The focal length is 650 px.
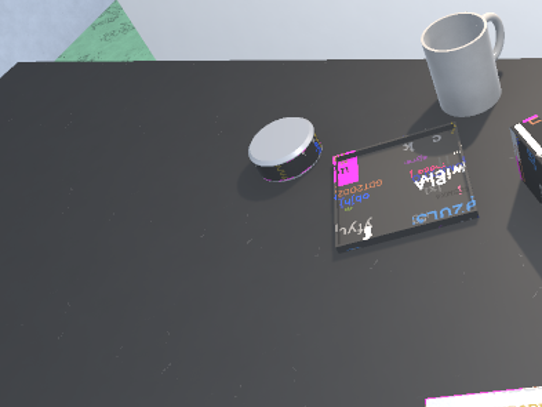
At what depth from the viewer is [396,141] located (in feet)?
2.398

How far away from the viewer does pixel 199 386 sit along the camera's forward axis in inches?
24.47

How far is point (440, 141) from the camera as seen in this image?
0.708 metres

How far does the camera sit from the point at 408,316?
572mm

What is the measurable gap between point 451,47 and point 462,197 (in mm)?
205

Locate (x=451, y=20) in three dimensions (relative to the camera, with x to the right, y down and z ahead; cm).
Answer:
(20.5, -20.9, 71.4)

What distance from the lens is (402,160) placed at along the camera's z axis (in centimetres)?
71.3

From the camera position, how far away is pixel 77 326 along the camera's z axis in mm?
755

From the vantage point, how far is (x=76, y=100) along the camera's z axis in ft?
3.819

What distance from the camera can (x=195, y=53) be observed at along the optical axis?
1577mm

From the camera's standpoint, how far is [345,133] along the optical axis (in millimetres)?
795

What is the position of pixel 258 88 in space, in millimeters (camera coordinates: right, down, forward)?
(-15, -166, 950)

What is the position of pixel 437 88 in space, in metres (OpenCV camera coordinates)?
(0.191, -0.131, 0.723)
